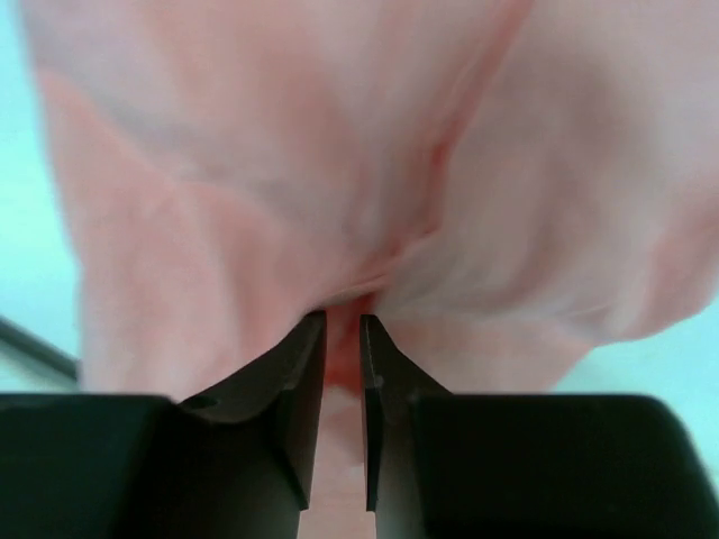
what is distance of the shirt at 281,168 to the camera
Give it in mm. Answer: 145 mm.
Now determine: point 260,412 or point 639,131, which is farther from the camera? Answer: Point 639,131.
Which has the larger distance to the camera, point 93,219 or point 608,236? Answer: Point 93,219.
Need depth of point 491,233 from the camera. Give it in mm. Answer: 139 mm.
which one is more distant point 376,40 or point 163,248 Answer: Point 163,248.
dist the shirt at 281,168 to point 163,248 (mm)? Answer: 66 mm.
